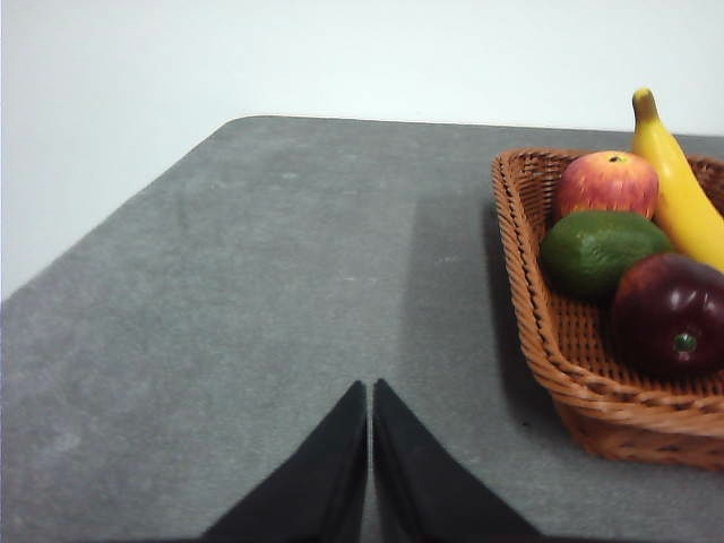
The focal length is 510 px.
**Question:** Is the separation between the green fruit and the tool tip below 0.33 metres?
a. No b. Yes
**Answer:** b

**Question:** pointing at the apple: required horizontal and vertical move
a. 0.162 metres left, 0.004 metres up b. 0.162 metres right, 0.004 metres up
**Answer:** b

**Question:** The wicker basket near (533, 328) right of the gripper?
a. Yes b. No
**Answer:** a

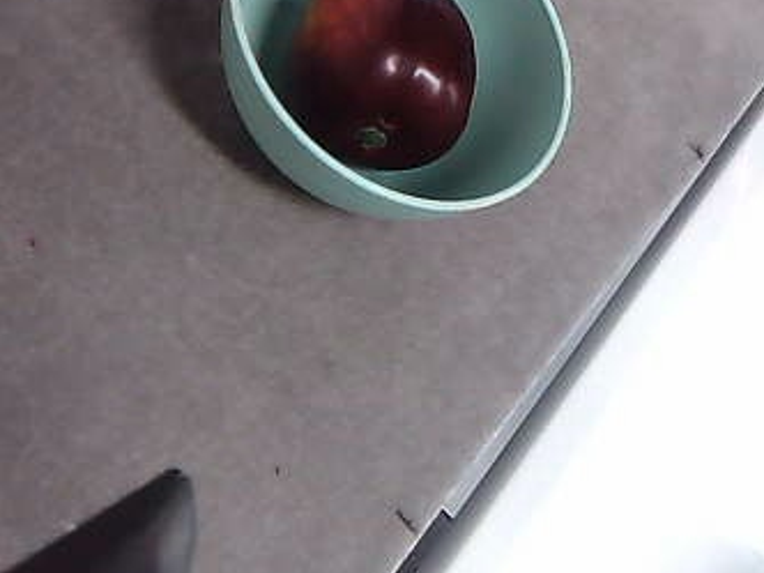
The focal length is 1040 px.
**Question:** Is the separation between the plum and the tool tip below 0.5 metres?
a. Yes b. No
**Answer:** a

